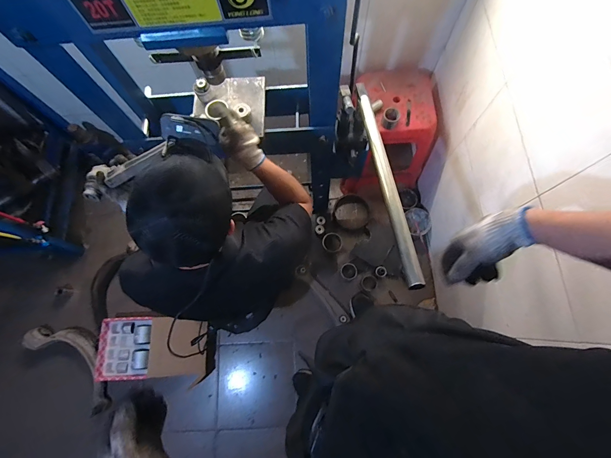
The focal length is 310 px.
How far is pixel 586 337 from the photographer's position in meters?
0.594

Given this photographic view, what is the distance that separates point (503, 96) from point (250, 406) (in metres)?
1.350

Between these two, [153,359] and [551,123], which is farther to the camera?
[153,359]

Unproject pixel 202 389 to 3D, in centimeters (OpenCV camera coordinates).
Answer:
(-40.4, 63.0, 122.3)

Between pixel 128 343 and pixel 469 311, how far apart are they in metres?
1.283

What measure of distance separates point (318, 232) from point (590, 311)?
2.973 feet

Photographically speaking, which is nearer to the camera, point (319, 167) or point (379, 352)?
point (379, 352)

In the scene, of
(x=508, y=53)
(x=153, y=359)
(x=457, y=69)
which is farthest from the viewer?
(x=153, y=359)

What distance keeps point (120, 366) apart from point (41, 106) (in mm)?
1090

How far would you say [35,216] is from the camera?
123.7 cm

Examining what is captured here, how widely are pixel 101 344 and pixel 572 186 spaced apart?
1578 millimetres

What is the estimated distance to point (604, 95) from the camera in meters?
0.541

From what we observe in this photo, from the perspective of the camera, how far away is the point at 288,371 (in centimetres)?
128.9

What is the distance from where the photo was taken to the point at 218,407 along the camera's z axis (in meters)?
1.216

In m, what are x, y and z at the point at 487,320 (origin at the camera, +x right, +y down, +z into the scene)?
(0.519, 0.260, 0.891)

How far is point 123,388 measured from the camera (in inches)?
50.02

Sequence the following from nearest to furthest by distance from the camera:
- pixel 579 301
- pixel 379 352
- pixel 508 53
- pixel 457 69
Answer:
pixel 379 352, pixel 579 301, pixel 508 53, pixel 457 69

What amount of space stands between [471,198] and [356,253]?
1.662 feet

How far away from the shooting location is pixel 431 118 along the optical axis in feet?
3.456

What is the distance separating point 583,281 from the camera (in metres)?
0.608

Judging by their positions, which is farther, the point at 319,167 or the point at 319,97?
the point at 319,167

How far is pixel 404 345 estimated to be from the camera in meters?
0.371

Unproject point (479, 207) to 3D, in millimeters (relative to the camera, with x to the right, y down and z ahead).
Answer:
(527, -65, 946)
